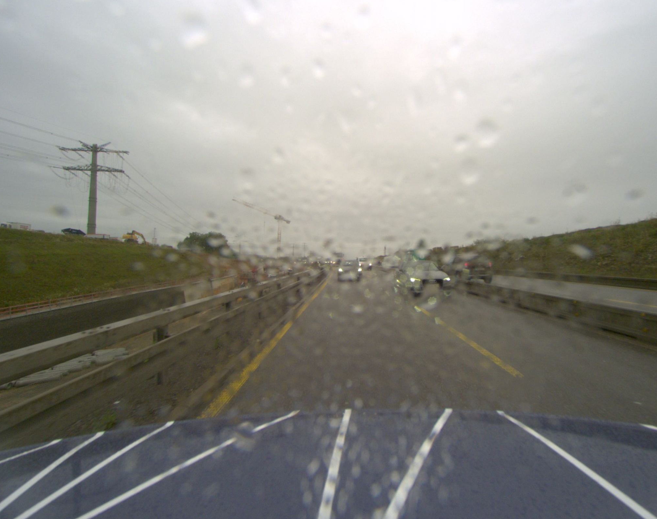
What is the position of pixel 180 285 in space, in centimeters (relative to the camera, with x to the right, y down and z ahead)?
(-3496, 615, 7440)

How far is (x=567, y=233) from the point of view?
104 feet

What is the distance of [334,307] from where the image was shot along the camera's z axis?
10040 millimetres

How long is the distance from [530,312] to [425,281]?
4225 mm

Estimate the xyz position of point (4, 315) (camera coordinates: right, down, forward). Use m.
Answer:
(-39.42, 6.85, 39.55)

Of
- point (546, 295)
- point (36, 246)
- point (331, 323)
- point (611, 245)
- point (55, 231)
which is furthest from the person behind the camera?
point (55, 231)

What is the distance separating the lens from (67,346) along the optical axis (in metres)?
44.0

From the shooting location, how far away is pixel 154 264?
78570 millimetres

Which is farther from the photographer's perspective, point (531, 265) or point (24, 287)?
point (24, 287)

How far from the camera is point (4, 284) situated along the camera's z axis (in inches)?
1715

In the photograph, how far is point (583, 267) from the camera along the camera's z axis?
22824 mm

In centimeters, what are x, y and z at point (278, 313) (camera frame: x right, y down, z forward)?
(-142, 161, 904)

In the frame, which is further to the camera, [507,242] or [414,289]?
[507,242]

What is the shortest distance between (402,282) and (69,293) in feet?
184

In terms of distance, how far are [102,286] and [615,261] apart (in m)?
71.0

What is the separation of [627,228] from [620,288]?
1651 cm

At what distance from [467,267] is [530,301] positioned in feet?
24.6

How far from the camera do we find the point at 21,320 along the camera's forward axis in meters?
39.0

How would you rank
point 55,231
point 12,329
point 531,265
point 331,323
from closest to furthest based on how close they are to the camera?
point 331,323 < point 531,265 < point 12,329 < point 55,231

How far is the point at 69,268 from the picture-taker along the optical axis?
183 feet

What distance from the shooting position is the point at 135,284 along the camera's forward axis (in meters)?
63.8

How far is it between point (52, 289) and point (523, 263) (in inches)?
2583

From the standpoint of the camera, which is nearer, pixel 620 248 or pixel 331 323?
pixel 331 323
